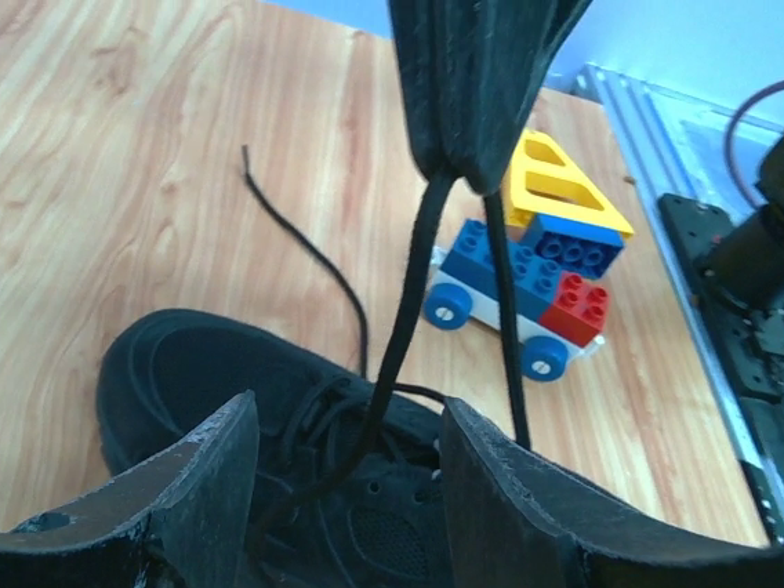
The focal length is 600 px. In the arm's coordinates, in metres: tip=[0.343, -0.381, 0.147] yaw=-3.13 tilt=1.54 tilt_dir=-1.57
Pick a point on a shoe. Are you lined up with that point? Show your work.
Shoe: at (354, 565)
Going straight down, the gripper lands at: (349, 407)
Gap right in the picture: about 0.018 m
Gap up in the picture: about -0.018 m
Picture right, in the arm's axes = (cos(yaw), sin(yaw)) = (cos(-3.13), sin(-3.13)) = (-1.000, -0.012)
Picture up, in the arm's axes = (-sin(yaw), cos(yaw)) = (0.012, -1.000)
Move = gap right * picture right + gap up * picture up = 0.018 * (-1.000, -0.012) + (-0.018) * (0.012, -1.000) = (-0.018, 0.018) m
Target = tip + move = (0.343, -0.381) + (-0.018, 0.018) = (0.325, -0.363) m
Length of the move = sqrt((-0.018)^2 + 0.018^2) = 0.025 m
Lined up (within 0.02 m)? 0.025 >= 0.02, so no
